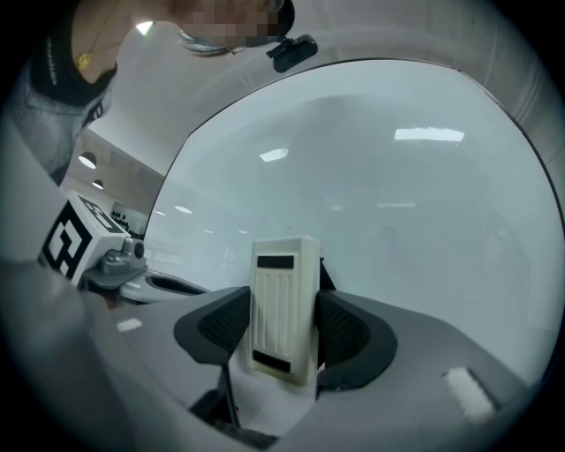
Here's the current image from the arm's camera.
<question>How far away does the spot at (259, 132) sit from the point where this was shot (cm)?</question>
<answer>about 23.4 centimetres</answer>
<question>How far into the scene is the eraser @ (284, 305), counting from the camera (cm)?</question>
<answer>about 8.0 centimetres</answer>
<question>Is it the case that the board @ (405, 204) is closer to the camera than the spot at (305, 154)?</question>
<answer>yes</answer>
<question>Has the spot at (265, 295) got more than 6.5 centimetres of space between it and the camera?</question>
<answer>yes</answer>
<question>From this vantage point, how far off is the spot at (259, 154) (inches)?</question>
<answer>about 8.2 inches</answer>
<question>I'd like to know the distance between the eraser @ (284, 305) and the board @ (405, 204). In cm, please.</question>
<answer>about 13.7 centimetres</answer>
